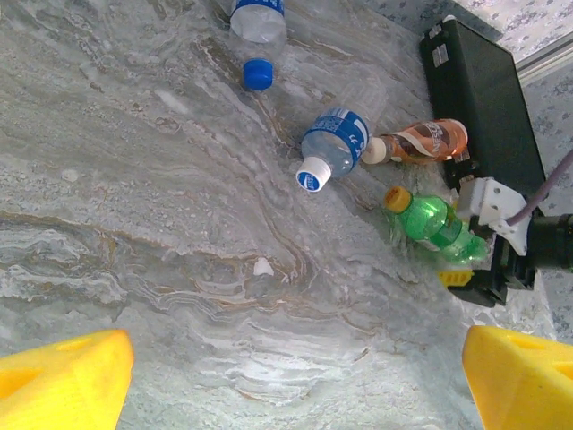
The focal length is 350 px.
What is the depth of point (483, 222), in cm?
33.8
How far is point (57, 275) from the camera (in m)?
0.249
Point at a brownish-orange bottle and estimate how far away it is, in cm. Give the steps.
Pixel: (440, 139)
Endpoints: (411, 126), (416, 162)
Size in pixels = sqrt((416 - 411)^2 + (162 - 126)^2) = 36 px
Actual size: about 4.8 cm
Distance from the camera = focal length * actual size / size in pixels = 350 * 4.8 / 36 = 46.7 cm
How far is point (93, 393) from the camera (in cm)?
7.7
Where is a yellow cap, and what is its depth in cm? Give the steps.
Pixel: (398, 197)
Endpoints: (388, 208), (407, 190)
Size in pixels = sqrt((407 - 388)^2 + (208 - 190)^2) = 26 px
Actual size: about 3.0 cm
Distance from the camera = focal length * actual size / size in pixels = 350 * 3.0 / 26 = 40.4 cm
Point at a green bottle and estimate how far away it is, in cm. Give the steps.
Pixel: (431, 221)
Endpoints: (425, 245), (448, 205)
Size in pixels = sqrt((448 - 425)^2 + (245 - 205)^2) = 46 px
Actual size: about 5.6 cm
Distance from the camera = focal length * actual size / size in pixels = 350 * 5.6 / 46 = 42.6 cm
